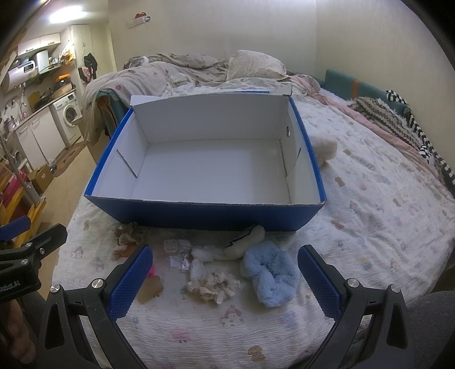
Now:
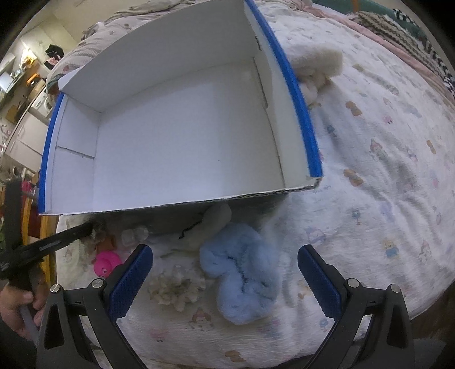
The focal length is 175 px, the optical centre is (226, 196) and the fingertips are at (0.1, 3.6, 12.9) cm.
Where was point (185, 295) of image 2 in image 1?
[224, 291]
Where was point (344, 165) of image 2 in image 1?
[331, 217]
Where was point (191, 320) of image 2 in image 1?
[223, 316]
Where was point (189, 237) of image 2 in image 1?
[236, 245]
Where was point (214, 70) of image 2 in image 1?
[251, 142]
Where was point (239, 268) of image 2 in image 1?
[270, 269]
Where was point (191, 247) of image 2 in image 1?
[234, 254]
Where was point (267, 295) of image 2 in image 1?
[292, 283]
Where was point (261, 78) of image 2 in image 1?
[284, 156]
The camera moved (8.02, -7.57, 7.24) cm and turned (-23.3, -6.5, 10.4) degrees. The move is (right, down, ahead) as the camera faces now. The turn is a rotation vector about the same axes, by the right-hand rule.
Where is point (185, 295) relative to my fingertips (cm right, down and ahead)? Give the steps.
In image 1: (224, 291)
Lens distortion: large, but it has little effect on this depth
With the camera's turn undone = (224, 291) rotated by (23.3, 6.5, -10.4) degrees = (252, 210)
Disparity in y = 210 - 295 = -85 px
Pixels from centre = 210 - 196 = 14 px
Depth = (focal length * move down - pixels from centre * move ahead) / disparity = (175 * (-7.57) - 14 * 7.24) / (-85) = (-1324.75 - 101.36) / (-85) = -1426.11 / (-85) = 16.8 cm
Right of the camera ≈ -4.5 cm
Down from the camera ≈ 11.0 cm
Offset = (right, down, depth) - fingertips = (-4.5, 11.0, 16.8) - (0.1, 3.6, 12.9) = (-4.6, 7.4, 3.9) cm
Between the fingers? no
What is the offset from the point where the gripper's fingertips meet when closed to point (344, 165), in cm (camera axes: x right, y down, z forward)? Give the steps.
In image 1: (331, 217)
Lens distortion: too large to triangulate
Depth by eye ≈ 17.6 cm
Right of the camera ≈ 14.4 cm
Down from the camera ≈ -3.8 cm
Offset = (right, down, depth) - fingertips = (14.4, -3.8, 17.6) - (0.1, 3.6, 12.9) = (14.3, -7.4, 4.7) cm
Between the fingers? no
